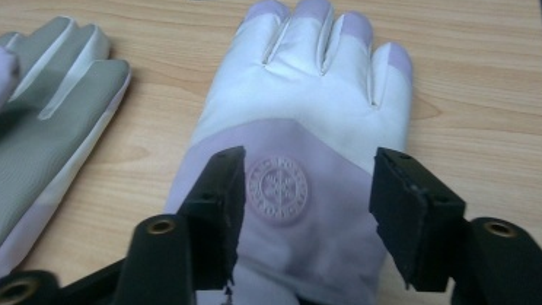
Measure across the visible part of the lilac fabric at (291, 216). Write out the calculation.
Physical span ~ 5.9 cm
Endpoints: (258, 269), (333, 151)
Span in the image = sqrt((333 - 258)**2 + (269 - 151)**2) = 140 px
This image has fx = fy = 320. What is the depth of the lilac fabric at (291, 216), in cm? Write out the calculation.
Distance = focal length * physical span / span in the image = 320 * 5.9 / 140 = 13.5 cm
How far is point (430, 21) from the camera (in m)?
0.219
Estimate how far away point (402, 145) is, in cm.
15.0
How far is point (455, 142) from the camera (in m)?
0.174
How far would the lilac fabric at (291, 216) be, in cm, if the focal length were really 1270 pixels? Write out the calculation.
Distance = focal length * physical span / span in the image = 1270 * 5.9 / 140 = 53.5 cm
